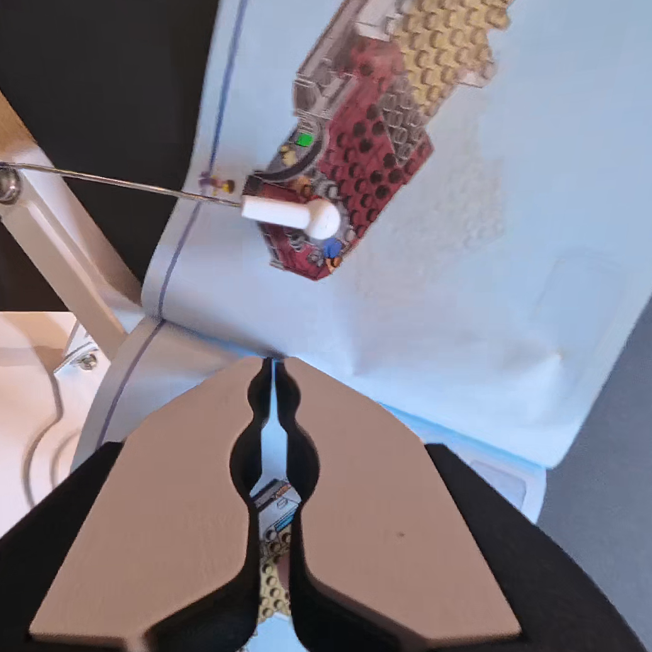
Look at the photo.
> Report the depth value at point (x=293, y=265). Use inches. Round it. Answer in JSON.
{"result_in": 5}
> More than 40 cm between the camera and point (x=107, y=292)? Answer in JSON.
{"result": false}
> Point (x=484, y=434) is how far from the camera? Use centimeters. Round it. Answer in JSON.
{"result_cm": 14}
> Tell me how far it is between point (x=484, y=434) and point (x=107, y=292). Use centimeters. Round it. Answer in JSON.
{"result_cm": 11}
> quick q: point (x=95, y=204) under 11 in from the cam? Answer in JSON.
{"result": true}
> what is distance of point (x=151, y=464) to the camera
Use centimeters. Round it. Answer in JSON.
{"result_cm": 9}
